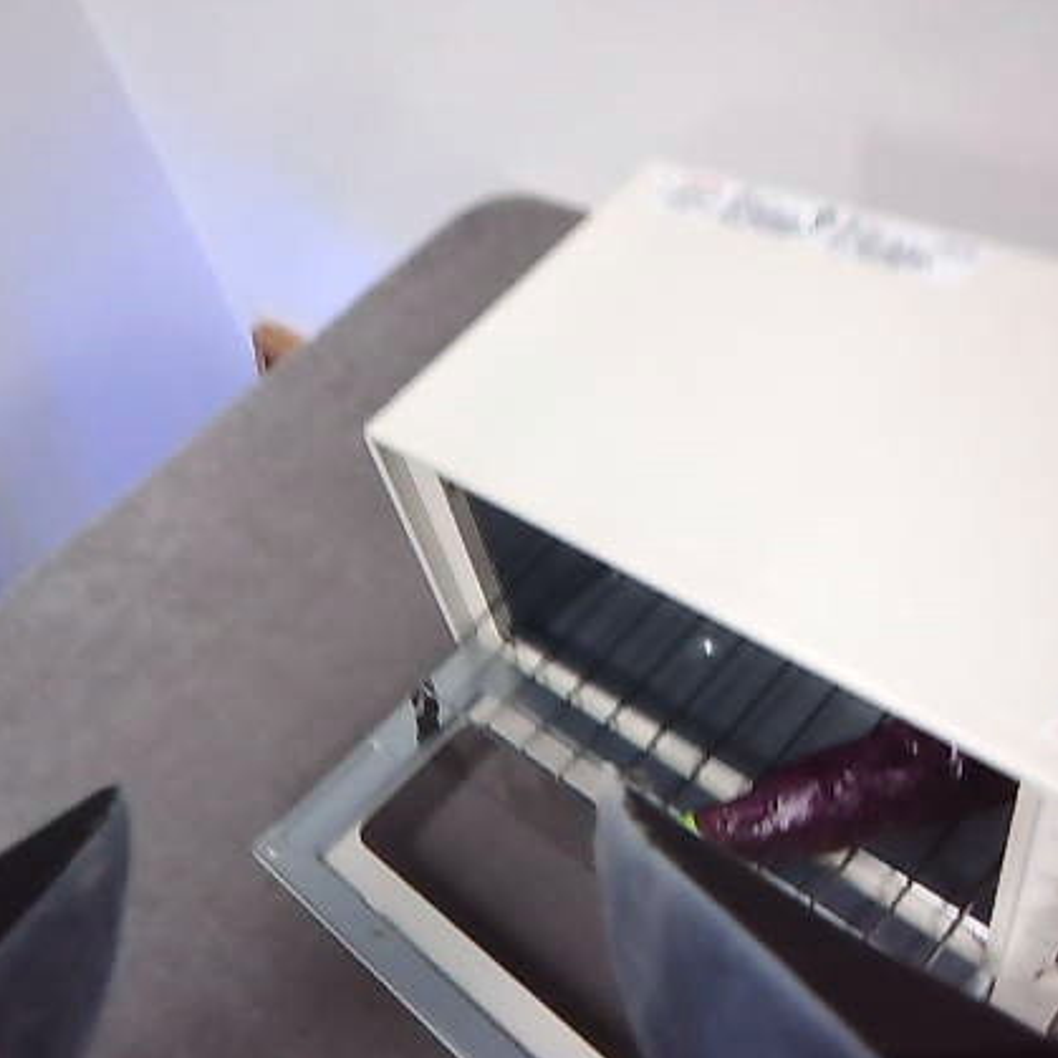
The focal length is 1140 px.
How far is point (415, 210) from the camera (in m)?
1.05
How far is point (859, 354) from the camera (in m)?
0.43
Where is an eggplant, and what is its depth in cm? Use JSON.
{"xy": [844, 794], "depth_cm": 42.2}
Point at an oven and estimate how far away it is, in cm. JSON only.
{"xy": [789, 470], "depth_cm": 41.1}
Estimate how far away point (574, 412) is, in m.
0.46
